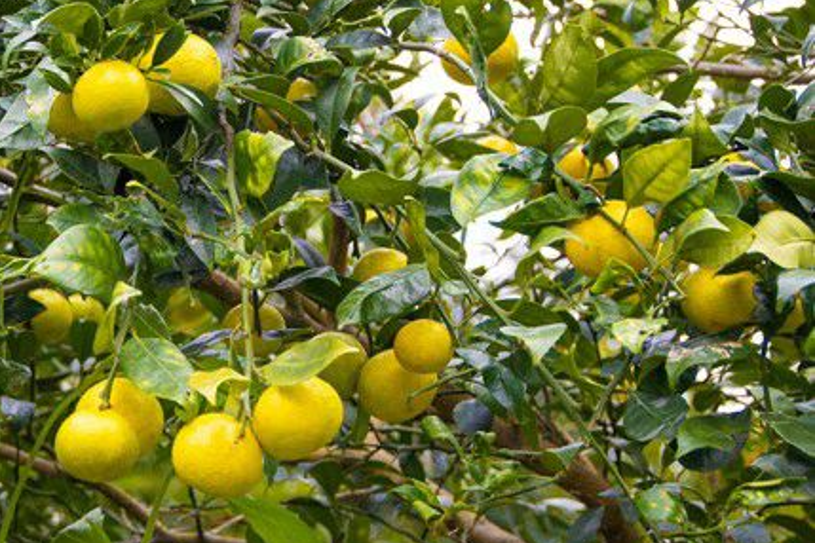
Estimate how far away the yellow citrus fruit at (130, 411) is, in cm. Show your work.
Endpoints: (86, 390), (161, 438)
Real size ~ 6.6 cm
Size in the image = sqrt((161 - 86)**2 + (438 - 390)**2) = 89 px
Focal length ~ 3640 px
Distance from the camera = focal length * real size / size in the image = 3640 * 6.6 / 89 = 269.9 cm
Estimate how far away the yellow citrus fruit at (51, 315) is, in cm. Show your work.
Endpoints: (51, 288), (51, 343)
Real size ~ 4.8 cm
Size in the image = 343 - 288 = 55 px
Distance from the camera = focal length * real size / size in the image = 3640 * 4.8 / 55 = 317.7 cm
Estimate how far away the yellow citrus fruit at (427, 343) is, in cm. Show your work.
Endpoints: (392, 347), (454, 346)
Real size ~ 4.8 cm
Size in the image = sqrt((454 - 392)**2 + (347 - 346)**2) = 62 px
Distance from the camera = focal length * real size / size in the image = 3640 * 4.8 / 62 = 281.8 cm
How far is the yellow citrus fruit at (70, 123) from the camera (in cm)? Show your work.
Endpoints: (58, 93), (89, 144)
Real size ~ 4.5 cm
Size in the image = sqrt((89 - 58)**2 + (144 - 93)**2) = 60 px
Distance from the camera = focal length * real size / size in the image = 3640 * 4.5 / 60 = 273.0 cm
